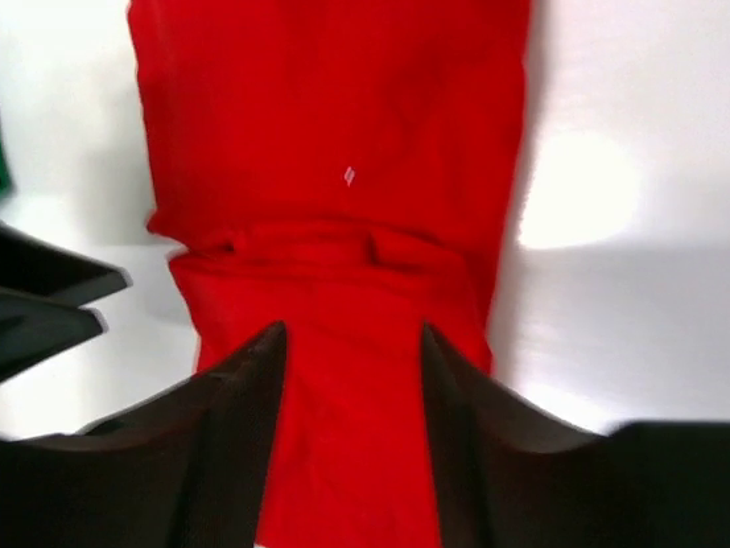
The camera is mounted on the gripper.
**Question:** Which of pixel [255, 441] and pixel [483, 227] is at the front, depth-wise?
**Answer:** Pixel [255, 441].

**Question:** For this photo, is pixel [83, 404] or pixel [520, 16] closer to the camera?
**Answer:** Pixel [520, 16].

**Question:** Work out how far pixel [606, 118] is from the camera's viewpoint.
**Answer:** Roughly 200 mm.

